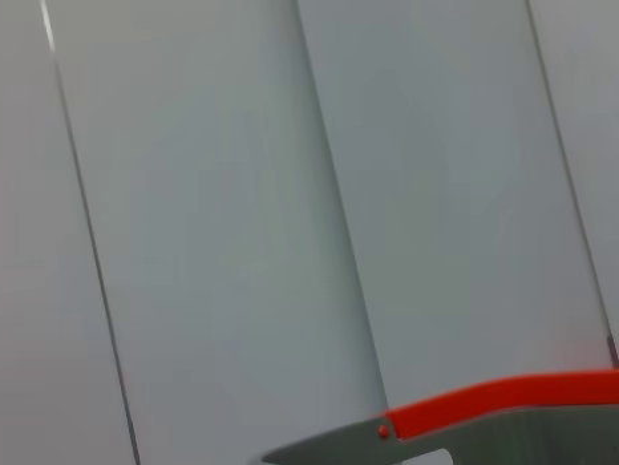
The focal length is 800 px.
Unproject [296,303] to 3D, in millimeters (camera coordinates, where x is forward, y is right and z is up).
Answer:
(946, -15, -84)

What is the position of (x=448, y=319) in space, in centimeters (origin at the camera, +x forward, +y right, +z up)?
(76.3, 13.2, -8.3)

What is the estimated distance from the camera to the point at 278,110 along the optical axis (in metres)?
0.97

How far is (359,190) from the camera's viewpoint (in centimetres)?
87.1

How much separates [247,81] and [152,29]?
0.404 ft

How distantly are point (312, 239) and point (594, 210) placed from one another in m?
0.43

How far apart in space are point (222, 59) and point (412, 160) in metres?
0.30

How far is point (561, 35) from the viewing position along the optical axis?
1.947 ft

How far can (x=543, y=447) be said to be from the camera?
0.62 metres

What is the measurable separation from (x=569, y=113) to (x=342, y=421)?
0.49 metres

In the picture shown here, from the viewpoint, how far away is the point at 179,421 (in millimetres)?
874

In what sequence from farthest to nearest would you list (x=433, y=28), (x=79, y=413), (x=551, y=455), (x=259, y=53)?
(x=259, y=53), (x=79, y=413), (x=433, y=28), (x=551, y=455)

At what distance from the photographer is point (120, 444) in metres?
0.85

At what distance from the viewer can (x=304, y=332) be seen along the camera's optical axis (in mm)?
944

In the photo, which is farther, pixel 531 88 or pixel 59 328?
pixel 59 328

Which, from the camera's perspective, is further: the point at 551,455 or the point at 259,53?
the point at 259,53

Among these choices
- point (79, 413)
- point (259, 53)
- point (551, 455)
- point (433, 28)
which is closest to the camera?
point (551, 455)

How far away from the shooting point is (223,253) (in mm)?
919

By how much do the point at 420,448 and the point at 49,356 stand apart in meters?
0.41

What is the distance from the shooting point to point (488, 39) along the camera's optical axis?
26.10 inches

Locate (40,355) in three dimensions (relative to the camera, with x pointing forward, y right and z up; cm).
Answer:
(82.6, -27.5, -12.6)

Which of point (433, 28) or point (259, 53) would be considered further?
point (259, 53)

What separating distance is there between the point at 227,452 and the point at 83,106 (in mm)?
411
